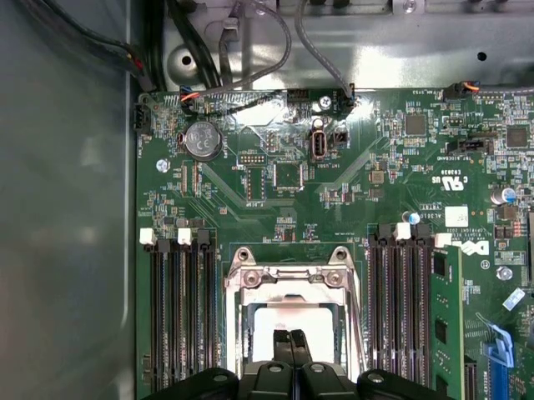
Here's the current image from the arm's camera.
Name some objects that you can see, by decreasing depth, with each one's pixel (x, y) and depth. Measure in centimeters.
- black cable: [209, 75]; 20.5 cm
- silver screw: [163, 166]; 19.1 cm
- silver screw: [324, 102]; 18.9 cm
- green motherboard: [429, 197]; 18.8 cm
- black RAM slot: [209, 312]; 18.7 cm
- black RAM slot: [191, 297]; 18.7 cm
- silver coin cell battery: [202, 140]; 18.6 cm
- black RAM slot: [174, 258]; 18.5 cm
- black RAM slot: [157, 268]; 18.5 cm
- silver screw: [505, 273]; 18.4 cm
- silver screw: [335, 278]; 18.3 cm
- black RAM slot: [425, 247]; 18.0 cm
- silver capacitor: [506, 195]; 17.9 cm
- gray cable: [246, 81]; 17.3 cm
- silver screw: [318, 368]; 11.2 cm
- silver screw: [375, 377]; 10.7 cm

